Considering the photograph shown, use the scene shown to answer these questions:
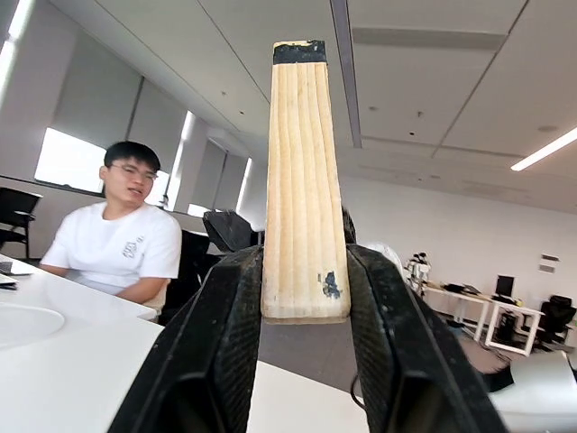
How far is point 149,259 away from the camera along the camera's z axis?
3.327ft

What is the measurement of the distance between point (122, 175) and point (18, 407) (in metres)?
0.78

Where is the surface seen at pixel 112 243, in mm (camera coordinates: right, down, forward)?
(-670, 31, 991)

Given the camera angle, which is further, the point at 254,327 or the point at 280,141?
the point at 280,141

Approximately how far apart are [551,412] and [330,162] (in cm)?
30.3

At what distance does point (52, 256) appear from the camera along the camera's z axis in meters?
0.97

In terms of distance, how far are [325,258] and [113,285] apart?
45.86 inches

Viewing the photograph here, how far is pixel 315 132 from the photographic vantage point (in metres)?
0.12

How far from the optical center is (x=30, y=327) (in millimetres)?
573

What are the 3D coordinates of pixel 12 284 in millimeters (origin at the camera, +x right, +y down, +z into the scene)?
(-793, 139, 751)

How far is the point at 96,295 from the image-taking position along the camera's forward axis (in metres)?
0.84

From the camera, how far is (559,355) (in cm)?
25.2

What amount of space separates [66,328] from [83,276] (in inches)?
18.97

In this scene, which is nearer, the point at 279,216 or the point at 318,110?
the point at 279,216

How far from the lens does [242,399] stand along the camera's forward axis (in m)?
0.07

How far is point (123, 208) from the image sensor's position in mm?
1000

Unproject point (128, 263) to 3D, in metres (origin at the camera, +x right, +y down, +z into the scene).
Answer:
(-0.618, 0.107, 1.001)

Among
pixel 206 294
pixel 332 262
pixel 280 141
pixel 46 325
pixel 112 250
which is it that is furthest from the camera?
pixel 112 250

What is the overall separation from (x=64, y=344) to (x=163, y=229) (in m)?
0.56

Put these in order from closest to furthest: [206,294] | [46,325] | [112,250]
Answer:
[206,294], [46,325], [112,250]

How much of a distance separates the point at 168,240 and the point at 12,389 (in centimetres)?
69.2

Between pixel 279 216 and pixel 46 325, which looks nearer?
pixel 279 216

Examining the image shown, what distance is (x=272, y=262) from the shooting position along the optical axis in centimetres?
9.0
